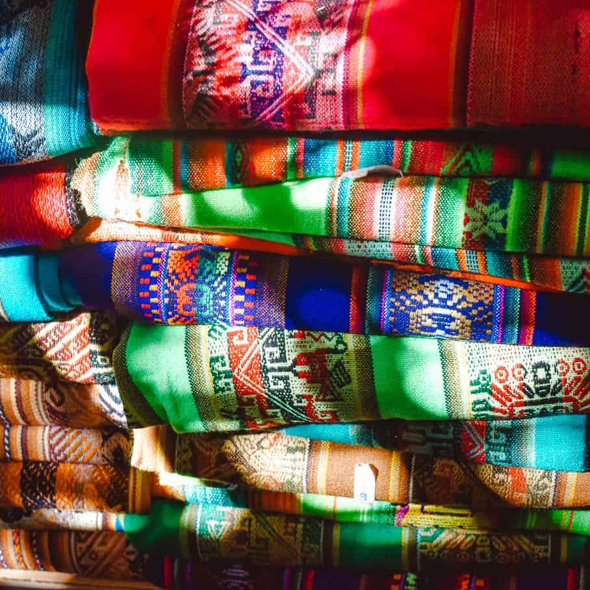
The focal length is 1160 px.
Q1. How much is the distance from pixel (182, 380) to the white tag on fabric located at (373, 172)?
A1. roughly 0.236 m

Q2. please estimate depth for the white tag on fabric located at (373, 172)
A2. I'd estimate 0.870 m.

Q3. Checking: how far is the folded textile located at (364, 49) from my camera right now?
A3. Close to 0.803 m.

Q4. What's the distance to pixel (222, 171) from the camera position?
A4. That's 0.888 m.

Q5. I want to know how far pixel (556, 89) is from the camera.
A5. Roughly 0.776 m.

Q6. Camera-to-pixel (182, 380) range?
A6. 0.963 m, roughly.

